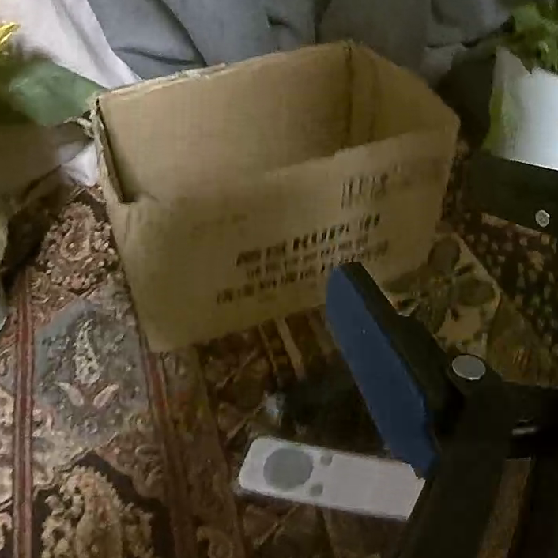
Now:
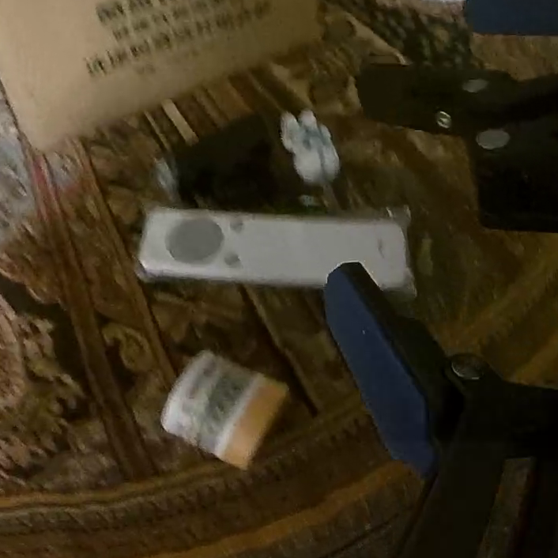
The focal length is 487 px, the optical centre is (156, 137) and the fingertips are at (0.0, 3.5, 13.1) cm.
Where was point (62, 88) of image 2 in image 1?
[189, 309]
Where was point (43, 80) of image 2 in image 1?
[172, 302]
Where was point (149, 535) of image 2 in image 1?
out of view
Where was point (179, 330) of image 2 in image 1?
[260, 538]
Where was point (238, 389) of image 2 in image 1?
out of view
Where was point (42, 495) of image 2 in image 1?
out of view
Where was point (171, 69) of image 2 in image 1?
[291, 297]
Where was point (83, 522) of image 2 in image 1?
out of view
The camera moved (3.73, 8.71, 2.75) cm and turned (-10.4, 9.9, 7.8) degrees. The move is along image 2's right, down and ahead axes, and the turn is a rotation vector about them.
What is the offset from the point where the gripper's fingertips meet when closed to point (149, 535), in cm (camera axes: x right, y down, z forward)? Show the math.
Same point in image 1: out of view, so can't triangulate
Depth ≈ 15.2 cm
Right of the camera ≈ -0.3 cm
Down from the camera ≈ 16.6 cm
From the fingertips = (right, down, depth) − fingertips = (-0.3, 16.6, 15.2) − (0.0, 3.5, 13.1) = (-0.3, 13.1, 2.1) cm
If I closed now, would that point be between the fingertips? no
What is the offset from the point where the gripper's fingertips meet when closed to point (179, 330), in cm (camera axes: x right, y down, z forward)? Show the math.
Same point in image 1: (260, 538)
Lens distortion: too large to triangulate
Depth ≈ 22.2 cm
Right of the camera ≈ 1.1 cm
Down from the camera ≈ 9.3 cm
From the fingertips = (right, down, depth) − fingertips = (1.1, 9.3, 22.2) − (0.0, 3.5, 13.1) = (1.1, 5.8, 9.1) cm
If I closed now, would that point be between the fingertips? no
